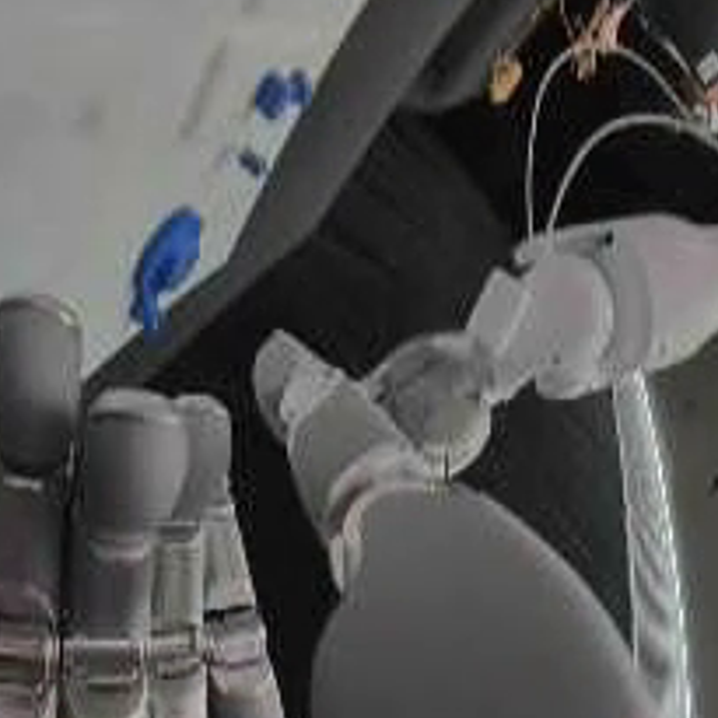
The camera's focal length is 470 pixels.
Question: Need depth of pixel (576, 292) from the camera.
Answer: About 13.9 inches.

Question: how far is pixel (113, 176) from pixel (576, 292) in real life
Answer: About 12.5 inches.

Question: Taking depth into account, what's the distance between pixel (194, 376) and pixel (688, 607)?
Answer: About 87.9 inches.

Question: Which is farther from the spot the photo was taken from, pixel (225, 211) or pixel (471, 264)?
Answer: Pixel (471, 264).

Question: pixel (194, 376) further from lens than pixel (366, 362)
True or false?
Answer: False.

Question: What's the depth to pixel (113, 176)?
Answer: About 8.4 inches.

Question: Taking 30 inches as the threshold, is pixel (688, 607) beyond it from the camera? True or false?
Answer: True.

